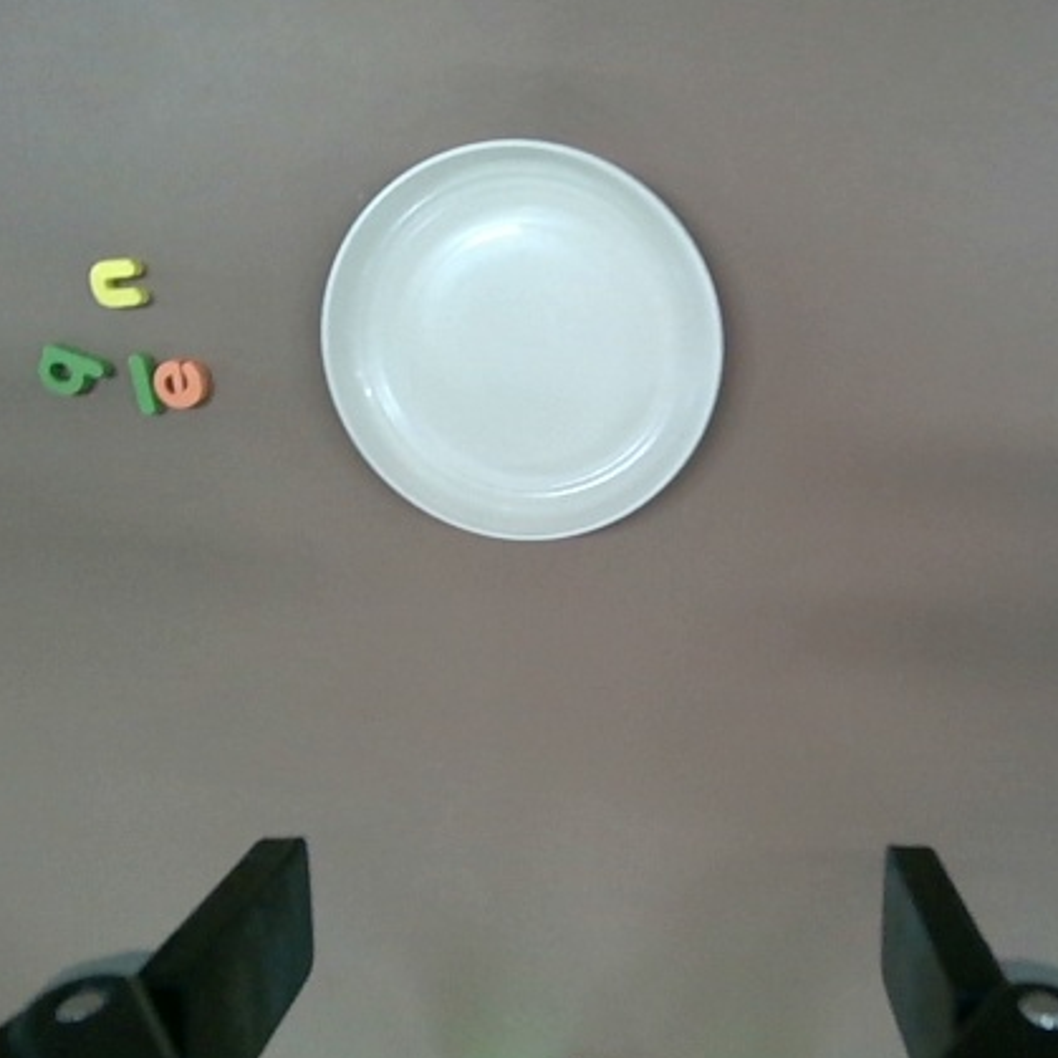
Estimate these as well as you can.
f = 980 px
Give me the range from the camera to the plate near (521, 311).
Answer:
In this image, the depth of the plate near (521, 311) is roughly 19.7 in.
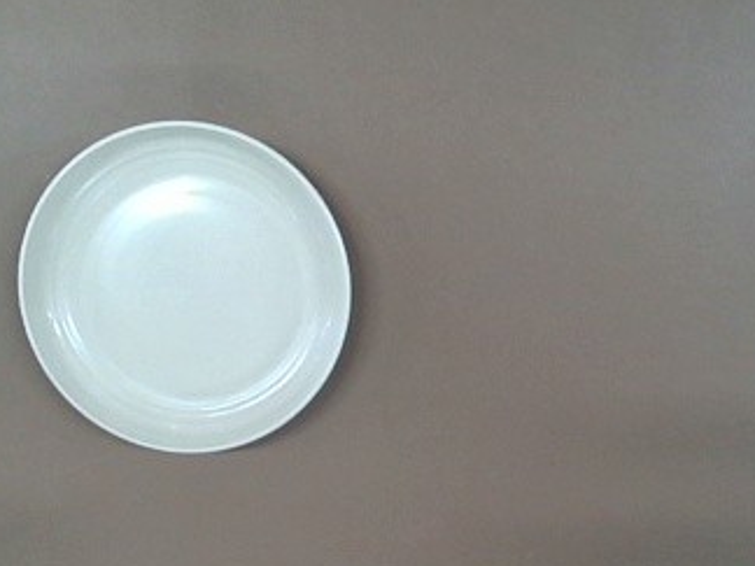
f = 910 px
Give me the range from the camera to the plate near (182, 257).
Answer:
In this image, the depth of the plate near (182, 257) is roughly 21.8 in.
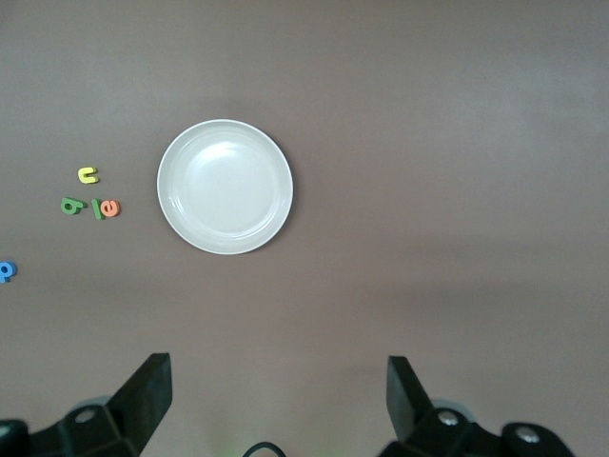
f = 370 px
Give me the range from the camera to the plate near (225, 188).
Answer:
In this image, the depth of the plate near (225, 188) is roughly 22.1 in.
